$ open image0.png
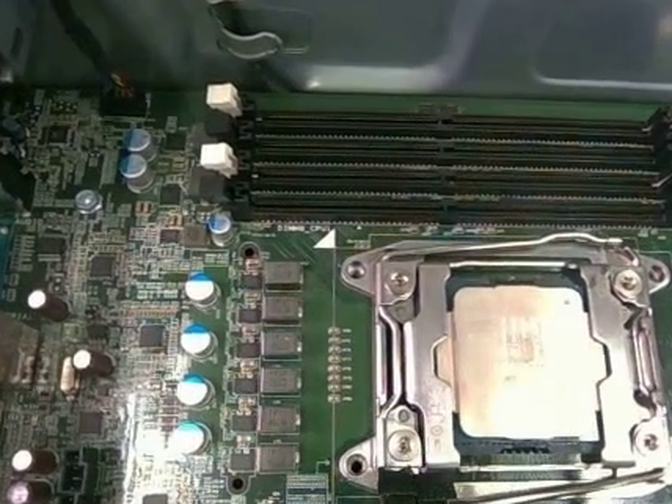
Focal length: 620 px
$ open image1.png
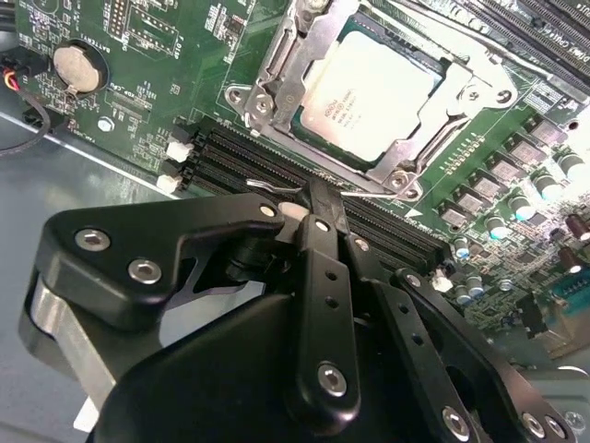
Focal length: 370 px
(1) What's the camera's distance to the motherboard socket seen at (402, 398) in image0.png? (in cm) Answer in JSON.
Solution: {"answer_cm": 17.4}
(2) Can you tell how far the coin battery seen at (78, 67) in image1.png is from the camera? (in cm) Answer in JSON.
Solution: {"answer_cm": 15.8}
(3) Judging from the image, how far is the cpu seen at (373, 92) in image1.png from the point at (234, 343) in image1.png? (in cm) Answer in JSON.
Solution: {"answer_cm": 11.3}
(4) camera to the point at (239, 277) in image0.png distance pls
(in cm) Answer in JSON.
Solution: {"answer_cm": 19.0}
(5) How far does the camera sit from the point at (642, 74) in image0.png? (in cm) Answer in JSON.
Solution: {"answer_cm": 20.2}
